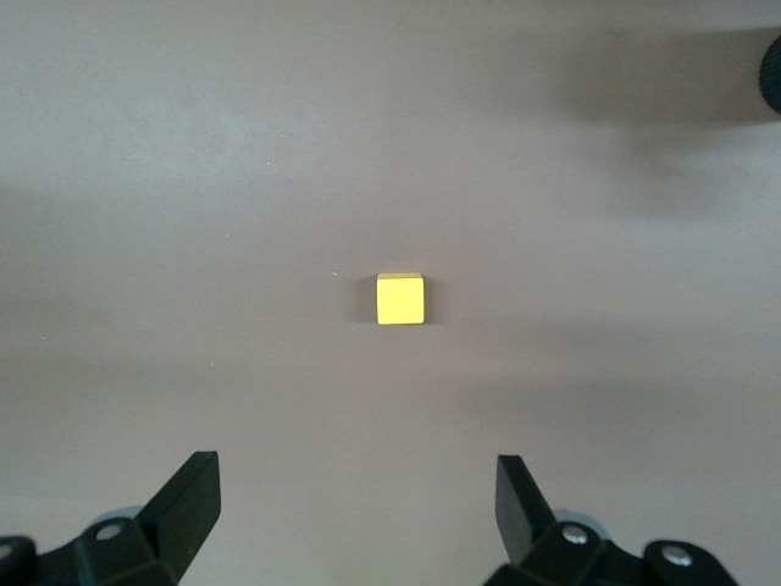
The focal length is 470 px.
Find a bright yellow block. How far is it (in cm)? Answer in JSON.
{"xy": [399, 289], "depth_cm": 50.6}
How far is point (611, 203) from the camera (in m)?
0.531
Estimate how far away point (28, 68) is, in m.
0.518
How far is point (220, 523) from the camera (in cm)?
61.5
